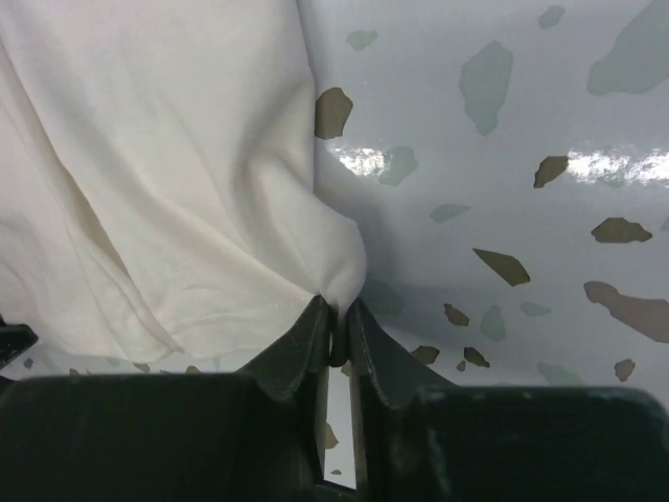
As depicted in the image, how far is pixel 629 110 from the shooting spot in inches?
3.79

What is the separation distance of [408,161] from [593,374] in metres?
0.09

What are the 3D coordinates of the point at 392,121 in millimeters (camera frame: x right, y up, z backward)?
(14, 39, -118)

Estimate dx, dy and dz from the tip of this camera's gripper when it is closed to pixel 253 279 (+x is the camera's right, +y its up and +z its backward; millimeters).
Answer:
(-32, 10, -3)

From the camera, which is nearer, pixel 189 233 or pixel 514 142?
pixel 514 142

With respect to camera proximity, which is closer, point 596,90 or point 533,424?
point 533,424

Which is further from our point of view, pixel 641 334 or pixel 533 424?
pixel 641 334

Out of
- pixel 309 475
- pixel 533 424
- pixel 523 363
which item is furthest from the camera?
pixel 523 363

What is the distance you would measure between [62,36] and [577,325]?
0.20 metres

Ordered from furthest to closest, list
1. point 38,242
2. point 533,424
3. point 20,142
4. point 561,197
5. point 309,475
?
1. point 38,242
2. point 20,142
3. point 561,197
4. point 309,475
5. point 533,424

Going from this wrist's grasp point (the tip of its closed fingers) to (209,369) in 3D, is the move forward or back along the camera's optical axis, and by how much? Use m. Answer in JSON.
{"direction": "forward", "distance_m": 0.054}

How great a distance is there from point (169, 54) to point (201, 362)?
13.8 cm

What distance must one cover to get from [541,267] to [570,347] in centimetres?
3.0

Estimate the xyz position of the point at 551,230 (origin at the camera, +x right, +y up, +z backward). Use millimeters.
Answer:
(59, 8, -115)

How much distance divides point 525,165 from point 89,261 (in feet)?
0.59

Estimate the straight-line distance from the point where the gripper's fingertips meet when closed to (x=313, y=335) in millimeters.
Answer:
46

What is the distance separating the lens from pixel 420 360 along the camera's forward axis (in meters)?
0.15

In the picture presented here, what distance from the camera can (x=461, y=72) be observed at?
4.16 inches

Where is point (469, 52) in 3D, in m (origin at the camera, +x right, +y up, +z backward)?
(0.032, 0.052, -0.103)

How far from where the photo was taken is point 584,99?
0.10m

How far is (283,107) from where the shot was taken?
0.12 meters

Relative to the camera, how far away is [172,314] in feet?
0.57

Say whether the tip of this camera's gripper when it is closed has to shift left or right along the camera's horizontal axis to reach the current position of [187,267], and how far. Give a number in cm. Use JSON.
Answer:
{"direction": "left", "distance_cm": 5.9}

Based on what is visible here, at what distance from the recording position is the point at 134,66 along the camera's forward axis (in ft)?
0.44

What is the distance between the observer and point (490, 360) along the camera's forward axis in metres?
0.14

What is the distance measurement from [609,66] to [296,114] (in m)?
0.08

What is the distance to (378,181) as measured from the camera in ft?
0.42
